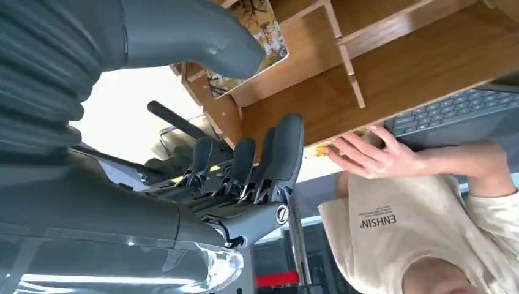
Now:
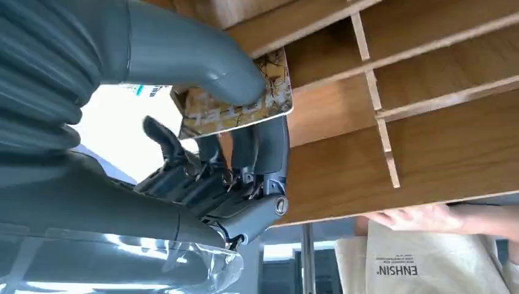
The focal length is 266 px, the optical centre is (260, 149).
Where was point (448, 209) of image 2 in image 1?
[413, 153]
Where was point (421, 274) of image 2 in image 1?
[399, 221]
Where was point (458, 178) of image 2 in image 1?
[410, 92]
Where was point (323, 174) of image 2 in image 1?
[300, 111]
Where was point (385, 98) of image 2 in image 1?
[343, 27]
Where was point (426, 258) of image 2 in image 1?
[402, 207]
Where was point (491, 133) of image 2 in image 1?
[432, 53]
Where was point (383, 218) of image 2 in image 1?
[359, 169]
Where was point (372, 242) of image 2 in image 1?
[353, 201]
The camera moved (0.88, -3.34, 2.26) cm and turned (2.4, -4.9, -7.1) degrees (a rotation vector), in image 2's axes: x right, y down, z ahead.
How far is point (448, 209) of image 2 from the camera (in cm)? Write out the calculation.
Match in image 1: (413, 153)
Lens distortion: small
With the camera's turn undone = (413, 153) rotated by (-2.4, 4.9, 7.1) degrees = (443, 186)
Disparity in y = 186 − 209 = -23 px
Pixels from centre = 186 − 149 = 37 px
Depth = (focal length × move down − pixels from centre × move ahead) / disparity = (266 × (-3.34) − 37 × 2.26) / (-23) = (-888.44 − 83.62) / (-23) = -972.06 / (-23) = 42.3 cm
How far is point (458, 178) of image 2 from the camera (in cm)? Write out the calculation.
Match in image 1: (410, 92)
Lens distortion: small
With the camera's turn undone = (410, 92) rotated by (-2.4, 4.9, 7.1) degrees = (446, 122)
Disparity in y = 122 − 178 = -56 px
Pixels from centre = 122 − 149 = -27 px
Depth = (focal length × move down − pixels from centre × move ahead) / disparity = (266 × (-3.34) − (-27) × 2.26) / (-56) = (-888.44 − (-61.02)) / (-56) = -827.42 / (-56) = 14.8 cm
